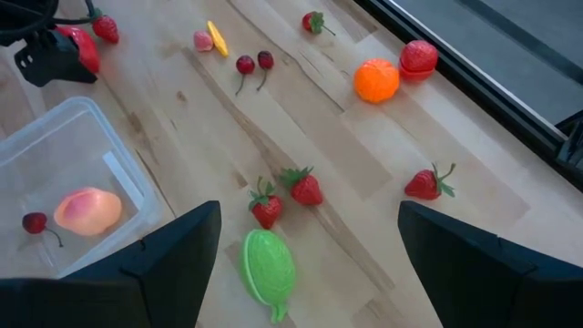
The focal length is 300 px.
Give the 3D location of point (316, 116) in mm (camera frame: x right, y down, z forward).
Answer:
(32, -56, 362)

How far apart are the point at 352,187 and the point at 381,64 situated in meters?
0.14

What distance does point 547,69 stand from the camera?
131.5cm

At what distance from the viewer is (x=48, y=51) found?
0.31 m

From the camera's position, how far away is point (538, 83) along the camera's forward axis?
1292mm

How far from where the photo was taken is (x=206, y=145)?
359mm

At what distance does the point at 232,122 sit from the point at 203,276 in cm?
29.5

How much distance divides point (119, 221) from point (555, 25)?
1936 mm

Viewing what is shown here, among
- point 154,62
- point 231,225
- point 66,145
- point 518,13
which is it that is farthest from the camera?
point 518,13

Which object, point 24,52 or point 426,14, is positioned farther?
point 426,14

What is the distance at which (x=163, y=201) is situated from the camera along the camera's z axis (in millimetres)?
338

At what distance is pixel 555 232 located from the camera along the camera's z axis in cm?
29.5

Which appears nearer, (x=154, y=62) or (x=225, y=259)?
(x=225, y=259)

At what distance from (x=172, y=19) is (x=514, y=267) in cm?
49.4

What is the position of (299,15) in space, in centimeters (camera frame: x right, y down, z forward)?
(1.3, -20.8, 42.0)

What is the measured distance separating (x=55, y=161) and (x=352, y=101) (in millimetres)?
376

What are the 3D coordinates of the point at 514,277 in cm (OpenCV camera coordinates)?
(4.6, 2.4, 6.1)

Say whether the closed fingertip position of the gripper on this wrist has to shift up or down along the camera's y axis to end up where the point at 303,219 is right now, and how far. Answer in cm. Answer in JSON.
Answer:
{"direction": "down", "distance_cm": 4.2}

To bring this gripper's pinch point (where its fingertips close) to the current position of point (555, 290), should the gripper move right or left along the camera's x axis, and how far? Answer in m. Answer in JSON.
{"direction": "right", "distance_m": 0.037}

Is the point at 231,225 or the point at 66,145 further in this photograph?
the point at 66,145

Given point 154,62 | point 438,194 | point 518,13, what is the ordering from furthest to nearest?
point 518,13 → point 154,62 → point 438,194

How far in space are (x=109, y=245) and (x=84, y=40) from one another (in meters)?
0.29

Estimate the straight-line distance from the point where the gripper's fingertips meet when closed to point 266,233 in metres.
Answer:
0.19

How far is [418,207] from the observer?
3.91 inches

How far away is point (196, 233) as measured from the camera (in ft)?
0.27

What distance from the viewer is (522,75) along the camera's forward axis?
1.31 meters

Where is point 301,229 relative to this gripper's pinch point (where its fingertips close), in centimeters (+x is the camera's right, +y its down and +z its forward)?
(0.2, 5.2, 20.7)
